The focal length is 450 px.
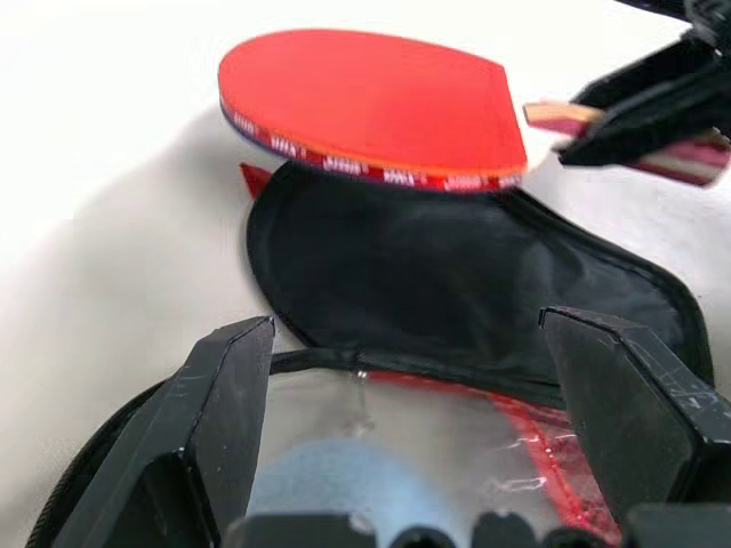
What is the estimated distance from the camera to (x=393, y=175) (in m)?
0.163

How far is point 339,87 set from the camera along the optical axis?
209 millimetres

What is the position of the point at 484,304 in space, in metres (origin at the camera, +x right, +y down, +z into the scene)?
(0.066, 0.016, 0.247)

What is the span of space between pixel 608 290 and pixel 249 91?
22.4 cm

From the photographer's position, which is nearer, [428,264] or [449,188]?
[449,188]

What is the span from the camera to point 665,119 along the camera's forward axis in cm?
18.0

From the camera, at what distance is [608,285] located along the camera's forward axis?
265 millimetres

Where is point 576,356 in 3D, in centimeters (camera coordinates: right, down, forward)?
(4.3, 1.7, 9.2)

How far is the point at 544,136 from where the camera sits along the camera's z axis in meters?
0.203

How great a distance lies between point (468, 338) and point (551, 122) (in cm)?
11.0

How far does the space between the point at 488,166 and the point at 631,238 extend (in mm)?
184

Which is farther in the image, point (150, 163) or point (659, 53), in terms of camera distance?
point (150, 163)

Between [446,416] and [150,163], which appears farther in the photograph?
[150,163]

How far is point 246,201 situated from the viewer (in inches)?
10.61

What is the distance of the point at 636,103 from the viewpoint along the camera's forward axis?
0.191 metres

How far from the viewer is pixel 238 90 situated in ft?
0.622

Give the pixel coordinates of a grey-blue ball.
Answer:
[344,494]
